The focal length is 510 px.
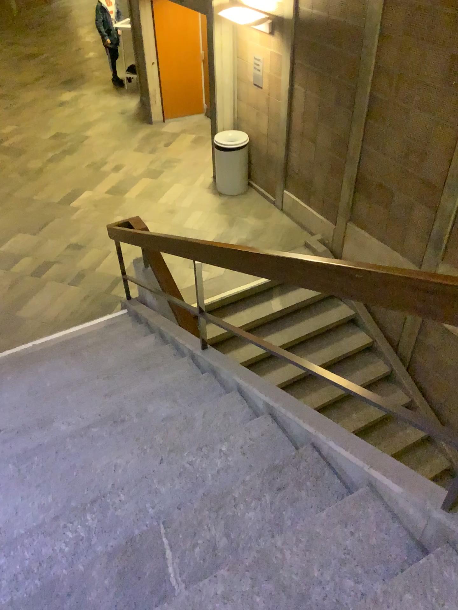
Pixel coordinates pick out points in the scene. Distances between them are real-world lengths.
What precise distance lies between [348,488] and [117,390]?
1.74 meters

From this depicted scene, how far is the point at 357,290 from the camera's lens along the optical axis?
1.53 metres

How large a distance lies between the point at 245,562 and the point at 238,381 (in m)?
1.15

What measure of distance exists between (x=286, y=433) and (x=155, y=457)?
640mm

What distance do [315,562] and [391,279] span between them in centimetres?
94

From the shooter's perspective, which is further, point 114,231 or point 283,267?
point 114,231

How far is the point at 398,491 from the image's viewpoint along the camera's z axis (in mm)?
1669

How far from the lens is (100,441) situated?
2660mm

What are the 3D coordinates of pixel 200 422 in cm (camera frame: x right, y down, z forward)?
(-14, 64, 261)

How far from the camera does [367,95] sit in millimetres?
4555

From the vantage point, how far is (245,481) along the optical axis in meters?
2.08

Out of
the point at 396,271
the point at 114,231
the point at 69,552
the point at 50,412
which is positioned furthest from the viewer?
the point at 114,231

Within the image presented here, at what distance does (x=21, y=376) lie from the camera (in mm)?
3844

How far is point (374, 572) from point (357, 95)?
419 centimetres

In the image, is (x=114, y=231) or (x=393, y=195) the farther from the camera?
(x=393, y=195)

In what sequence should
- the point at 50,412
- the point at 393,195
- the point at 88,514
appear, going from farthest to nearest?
the point at 393,195 > the point at 50,412 > the point at 88,514

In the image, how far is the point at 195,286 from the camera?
2891 millimetres

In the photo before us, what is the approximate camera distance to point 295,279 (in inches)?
71.5

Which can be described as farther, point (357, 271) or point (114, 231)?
point (114, 231)

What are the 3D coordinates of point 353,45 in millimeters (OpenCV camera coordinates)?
(1116, -2262, 4516)

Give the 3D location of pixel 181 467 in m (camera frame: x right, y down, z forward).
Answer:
(-0.21, 0.76, 2.27)

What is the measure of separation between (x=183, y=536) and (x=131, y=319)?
2951 mm

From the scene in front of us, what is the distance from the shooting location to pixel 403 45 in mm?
4051
